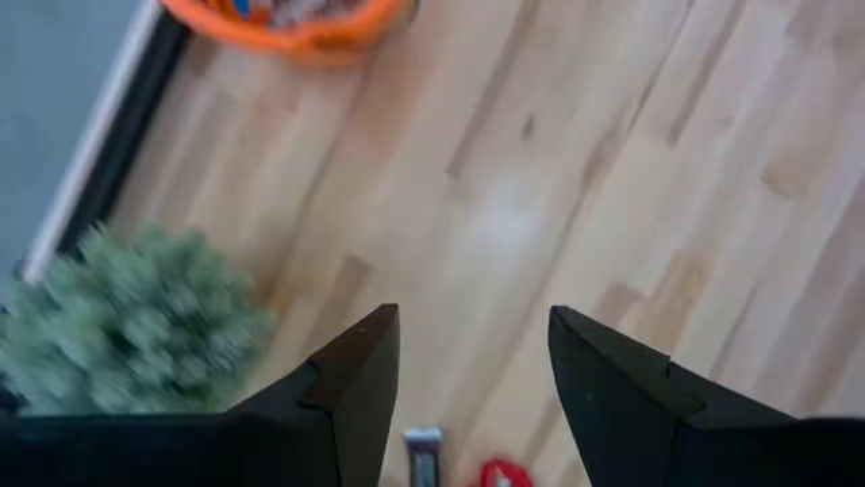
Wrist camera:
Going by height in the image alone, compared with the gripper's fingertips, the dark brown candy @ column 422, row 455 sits lower.
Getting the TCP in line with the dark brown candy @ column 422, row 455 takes 2 centimetres left and 24 centimetres down.
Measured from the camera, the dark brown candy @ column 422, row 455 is 38 centimetres away.
